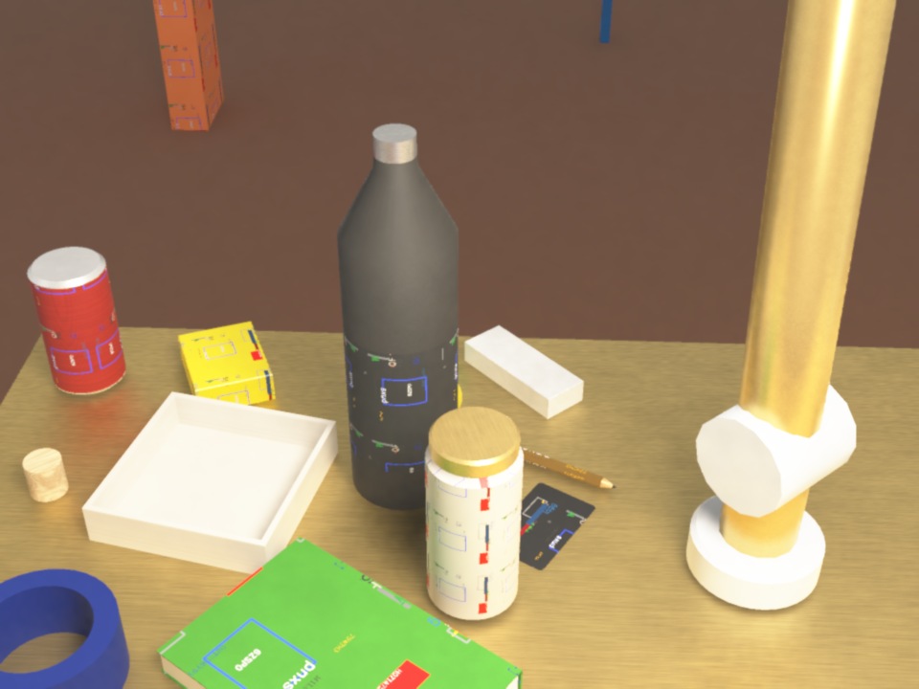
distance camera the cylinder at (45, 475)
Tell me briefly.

Its depth is about 954mm.

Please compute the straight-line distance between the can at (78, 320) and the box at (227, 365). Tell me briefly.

Approximately 134mm.

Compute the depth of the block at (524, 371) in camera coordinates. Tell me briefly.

It's about 1079mm away.

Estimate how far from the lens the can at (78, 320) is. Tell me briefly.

Estimated at 1036mm.

